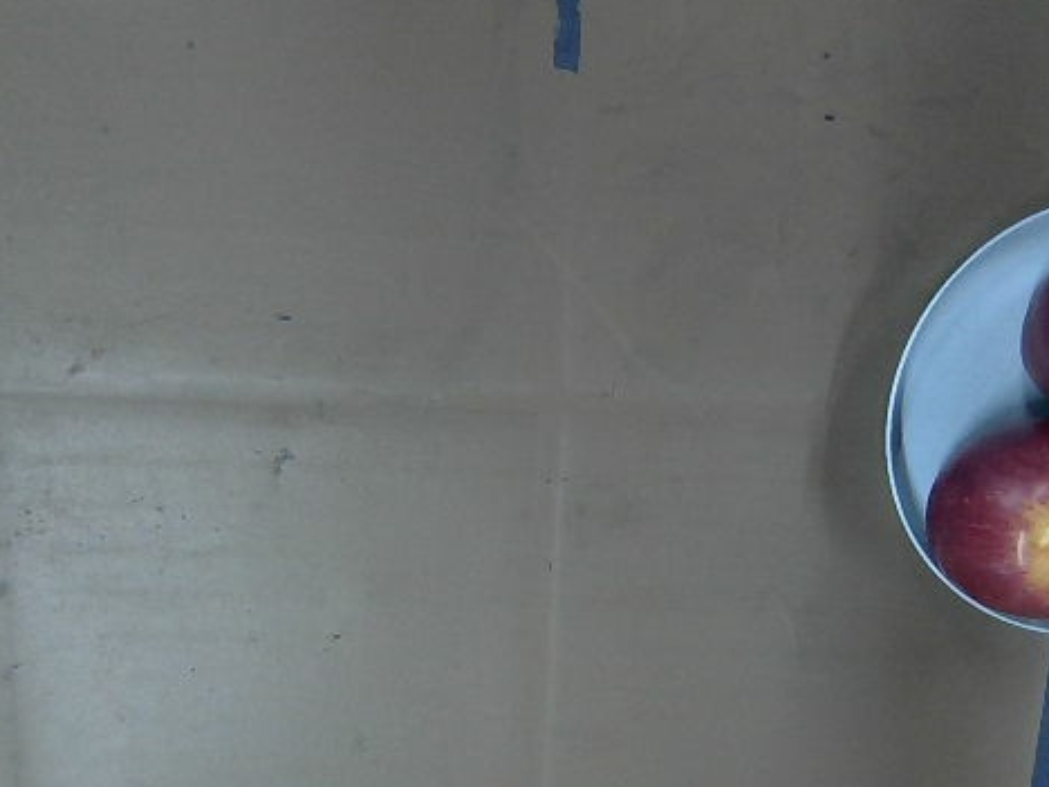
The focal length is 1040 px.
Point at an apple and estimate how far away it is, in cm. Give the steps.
Position in the image: (1045, 510)
Edges: (1042, 420), (1042, 617)
Size in the image = 617 - 420 = 197 px
Physical size ≈ 7.7 cm
Depth = focal length × physical size / size in the image = 1040 × 7.7 / 197 = 40.6 cm
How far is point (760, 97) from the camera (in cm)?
42.4
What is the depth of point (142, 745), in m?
0.477
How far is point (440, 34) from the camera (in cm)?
41.9
